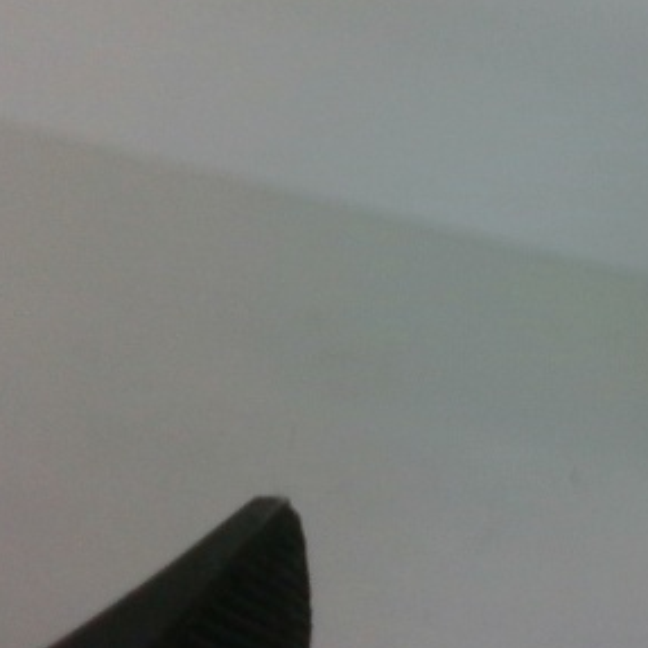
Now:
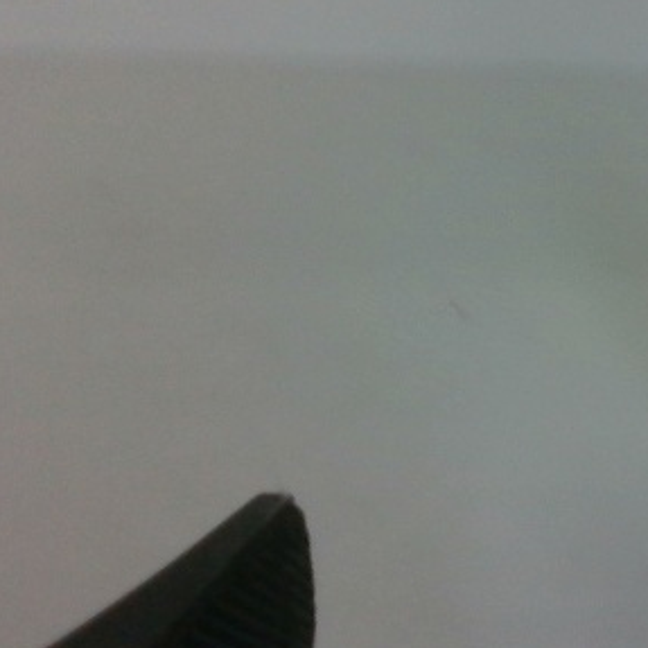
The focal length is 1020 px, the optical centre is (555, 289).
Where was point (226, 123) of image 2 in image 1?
[416, 254]
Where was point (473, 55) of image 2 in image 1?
[619, 235]
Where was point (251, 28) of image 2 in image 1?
[448, 177]
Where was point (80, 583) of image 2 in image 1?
hidden
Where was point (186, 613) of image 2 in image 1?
on the gripper
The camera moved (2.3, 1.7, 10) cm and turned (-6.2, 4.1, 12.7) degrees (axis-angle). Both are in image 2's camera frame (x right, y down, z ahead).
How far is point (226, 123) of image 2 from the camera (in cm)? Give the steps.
In image 1: (416, 254)
Lens distortion: small
Without the rotation = (416, 254) rotated by (6.2, -4.1, -12.7) degrees = (323, 183)
Shift in x = 323 - 226 = 97 px
Pixels from centre = 323 - 555 = -232 px
Depth = (focal length * move right - pixels from centre * move ahead) / shift = (1020 * 2.3 - (-232) * 10) / 97 = (2346 - (-2320)) / 97 = 4666 / 97 = 48.1 cm
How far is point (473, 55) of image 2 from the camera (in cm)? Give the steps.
In image 1: (619, 235)
Lens distortion: small
Without the rotation = (619, 235) rotated by (6.2, -4.1, -12.7) degrees = (521, 119)
Shift in y = 119 - 55 = 64 px
Pixels from centre = 119 - 289 = -170 px
Depth = (focal length * move down - pixels from centre * move ahead) / shift = (1020 * 1.7 - (-170) * 10) / 64 = (1734 - (-1700)) / 64 = 3434 / 64 = 53.7 cm
